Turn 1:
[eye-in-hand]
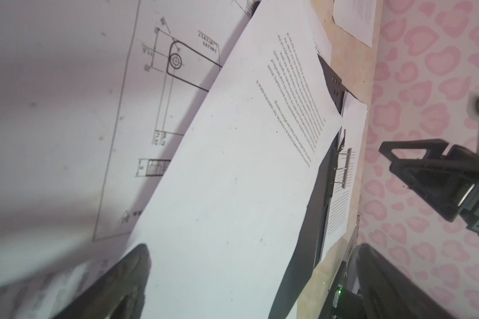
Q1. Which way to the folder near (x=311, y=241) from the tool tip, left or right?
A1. Right

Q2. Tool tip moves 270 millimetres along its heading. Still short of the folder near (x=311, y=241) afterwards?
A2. Nope

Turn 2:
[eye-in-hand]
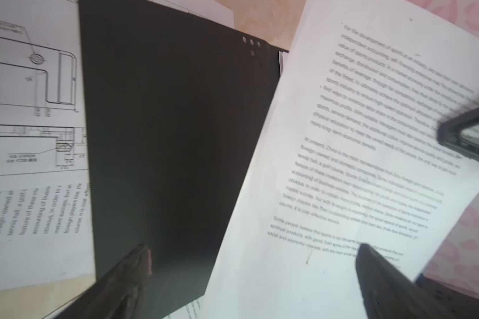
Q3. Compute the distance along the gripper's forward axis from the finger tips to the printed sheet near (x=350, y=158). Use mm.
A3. About 79 millimetres

